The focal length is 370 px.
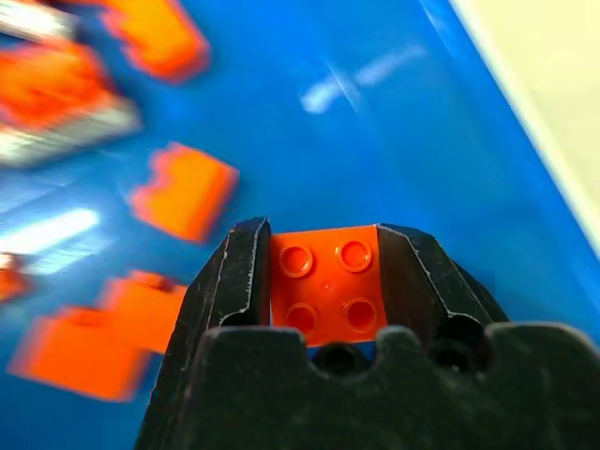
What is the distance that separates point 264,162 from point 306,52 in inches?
2.16

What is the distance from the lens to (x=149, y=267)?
0.427 ft

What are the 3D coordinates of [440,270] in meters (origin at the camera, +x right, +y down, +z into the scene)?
(0.029, 0.009, 0.073)

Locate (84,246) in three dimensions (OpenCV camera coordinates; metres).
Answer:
(-0.075, 0.008, 0.130)

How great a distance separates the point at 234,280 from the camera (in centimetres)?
7.1

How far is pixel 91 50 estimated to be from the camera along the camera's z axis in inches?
5.53

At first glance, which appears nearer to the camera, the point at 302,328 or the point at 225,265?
the point at 225,265

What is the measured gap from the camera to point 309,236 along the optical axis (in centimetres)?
10.7

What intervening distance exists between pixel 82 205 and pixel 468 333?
12.9 centimetres

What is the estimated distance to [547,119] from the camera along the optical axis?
16.0 cm

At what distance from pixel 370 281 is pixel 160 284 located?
0.226 ft

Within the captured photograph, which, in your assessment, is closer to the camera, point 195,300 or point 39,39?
point 195,300

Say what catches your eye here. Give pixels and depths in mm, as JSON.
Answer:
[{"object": "orange brick", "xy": [327, 284], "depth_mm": 102}]

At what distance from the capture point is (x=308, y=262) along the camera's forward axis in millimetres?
102

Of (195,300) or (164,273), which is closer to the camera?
(195,300)

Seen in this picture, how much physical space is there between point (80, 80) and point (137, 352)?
0.096 metres

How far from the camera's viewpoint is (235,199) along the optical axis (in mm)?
139

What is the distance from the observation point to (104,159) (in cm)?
13.5
